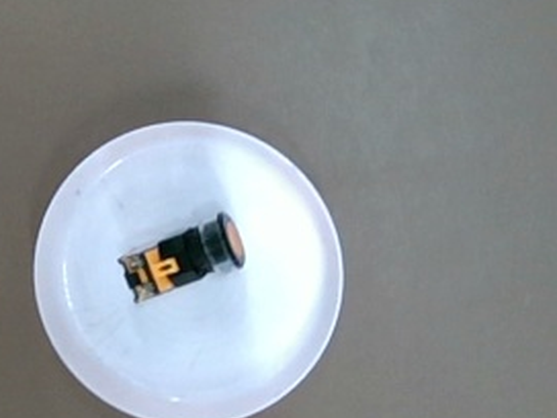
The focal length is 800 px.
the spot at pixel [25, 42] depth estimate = 47.5cm.
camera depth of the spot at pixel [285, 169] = 47.0cm.
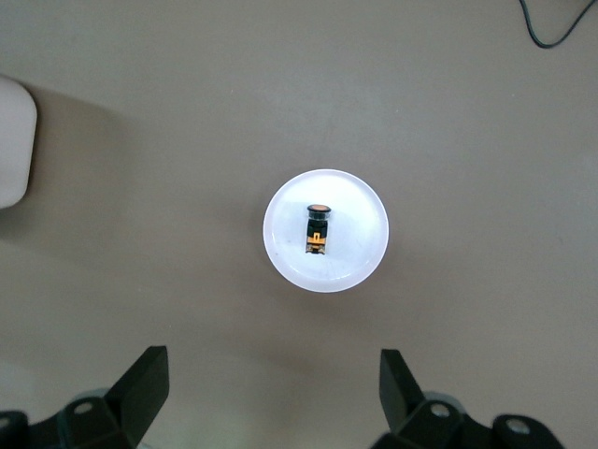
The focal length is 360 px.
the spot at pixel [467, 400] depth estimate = 57.9cm.
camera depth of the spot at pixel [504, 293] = 54.7cm.
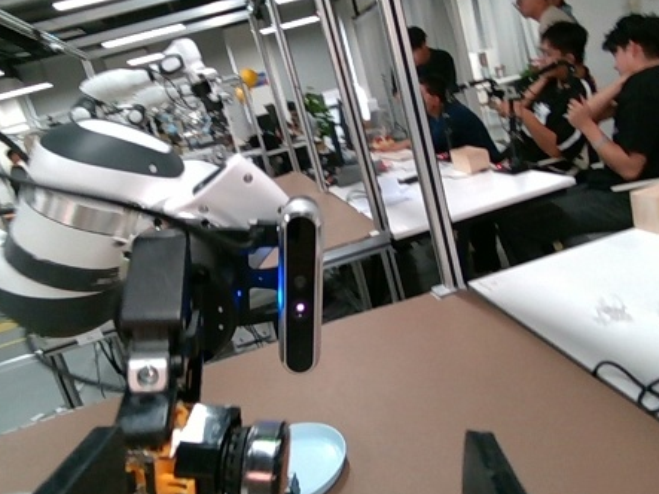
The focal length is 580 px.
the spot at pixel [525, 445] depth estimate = 76.9cm.
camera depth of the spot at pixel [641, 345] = 92.1cm.
